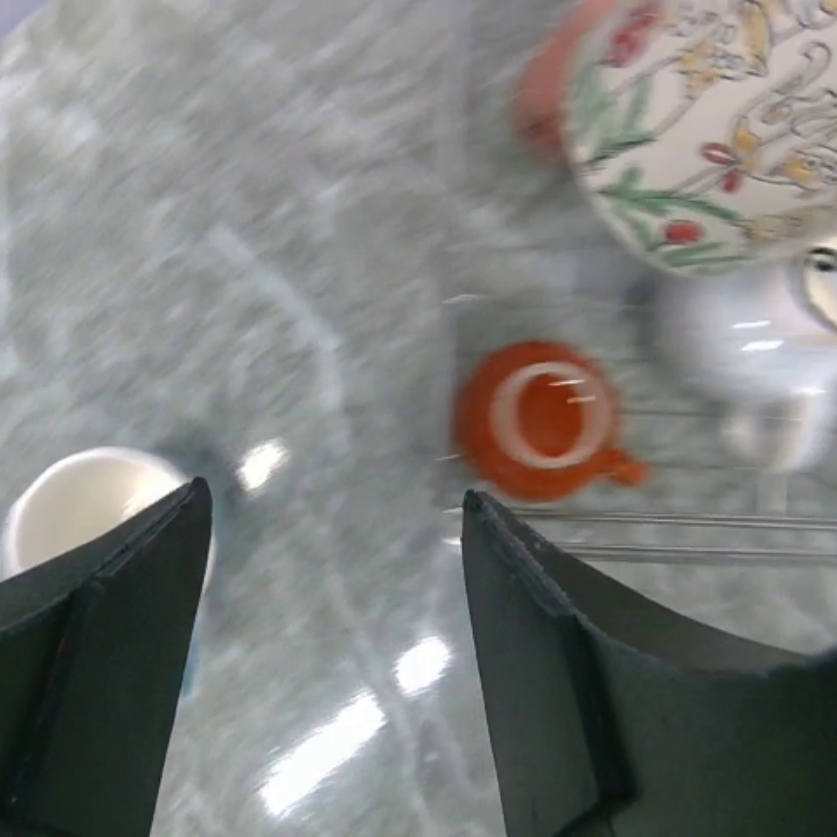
How far in front of the end effector tip, along its axis, is the light blue mug at column 86, row 504 (cm)? Format: JSON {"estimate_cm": 7.9}
Compared with the jaws, is the orange-red mug at column 539, row 415 on the left or the right? Format: JSON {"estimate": "right"}
What distance separates the orange-red mug at column 539, row 415 from the camera (cm)? Format: JSON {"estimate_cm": 32.2}
